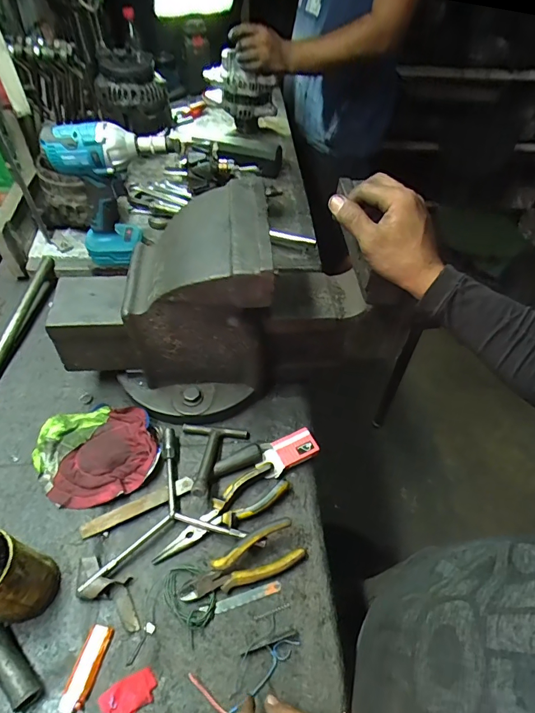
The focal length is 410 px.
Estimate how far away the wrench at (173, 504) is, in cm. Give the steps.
Edge pixels: (186, 426), (91, 600)
Physical size across the view ≈ 25.3 cm
Apparent size = sqrt((186 - 91)^2 + (600 - 426)^2) = 198 px
Distance from the camera = focal length * physical size / apparent size = 410 * 25.3 / 198 = 52.4 cm
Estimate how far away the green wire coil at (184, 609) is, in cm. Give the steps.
Edge pixels: (192, 565), (192, 630)
Physical size across the view ≈ 7.8 cm
Apparent size = 630 - 565 = 65 px
Distance from the camera = focal length * physical size / apparent size = 410 * 7.8 / 65 = 49.2 cm
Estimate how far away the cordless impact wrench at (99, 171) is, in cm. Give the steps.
Edge pixels: (110, 122), (110, 269)
Physical size across the view ≈ 23.4 cm
Apparent size = 269 - 122 = 147 px
Distance from the camera = focal length * physical size / apparent size = 410 * 23.4 / 147 = 65.3 cm
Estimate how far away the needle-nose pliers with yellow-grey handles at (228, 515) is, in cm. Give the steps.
Edge pixels: (152, 560), (272, 470)
Physical size across the view ≈ 20.1 cm
Apparent size = sqrt((272 - 152)^2 + (560 - 470)^2) = 150 px
Distance from the camera = focal length * physical size / apparent size = 410 * 20.1 / 150 = 54.9 cm
